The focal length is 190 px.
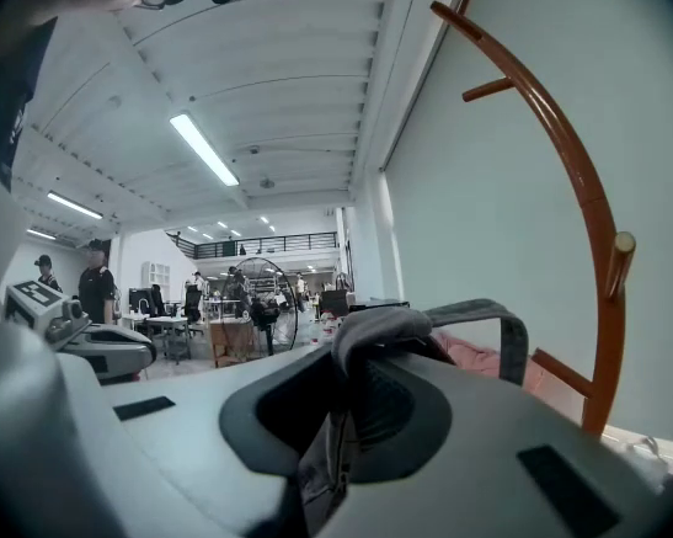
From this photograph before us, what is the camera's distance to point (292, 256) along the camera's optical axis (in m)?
4.333

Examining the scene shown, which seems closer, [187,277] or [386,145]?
[386,145]

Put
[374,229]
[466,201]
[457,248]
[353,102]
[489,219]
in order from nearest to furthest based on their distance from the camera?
[489,219]
[466,201]
[457,248]
[353,102]
[374,229]

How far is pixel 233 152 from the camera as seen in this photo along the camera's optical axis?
2.012m

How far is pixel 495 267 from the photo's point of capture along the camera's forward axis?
0.762 meters

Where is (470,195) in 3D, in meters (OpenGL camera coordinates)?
(0.753, 0.404, -0.852)

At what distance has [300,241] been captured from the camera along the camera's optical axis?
14.329 ft

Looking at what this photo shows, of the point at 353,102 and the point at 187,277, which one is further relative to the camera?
the point at 187,277

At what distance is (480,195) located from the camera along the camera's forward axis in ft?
2.556

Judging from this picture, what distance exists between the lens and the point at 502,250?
69.8 cm

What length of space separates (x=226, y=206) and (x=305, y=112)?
2.604 metres

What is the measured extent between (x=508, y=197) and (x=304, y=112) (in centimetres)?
201.2

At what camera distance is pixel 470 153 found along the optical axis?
30.04 inches

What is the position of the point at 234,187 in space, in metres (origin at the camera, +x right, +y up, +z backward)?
(-1.735, 1.346, -2.736)

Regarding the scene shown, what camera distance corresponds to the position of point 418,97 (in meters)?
1.053

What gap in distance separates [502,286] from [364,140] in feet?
6.695

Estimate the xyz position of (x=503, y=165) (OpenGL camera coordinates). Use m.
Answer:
(0.756, 0.453, -0.583)

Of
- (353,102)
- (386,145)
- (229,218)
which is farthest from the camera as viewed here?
(229,218)

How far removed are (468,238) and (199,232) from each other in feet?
18.505

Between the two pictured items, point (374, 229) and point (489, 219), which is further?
point (374, 229)

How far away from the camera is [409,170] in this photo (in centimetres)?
154.5

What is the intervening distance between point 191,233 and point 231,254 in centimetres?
161.8

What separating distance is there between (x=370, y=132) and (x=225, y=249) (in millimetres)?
4390
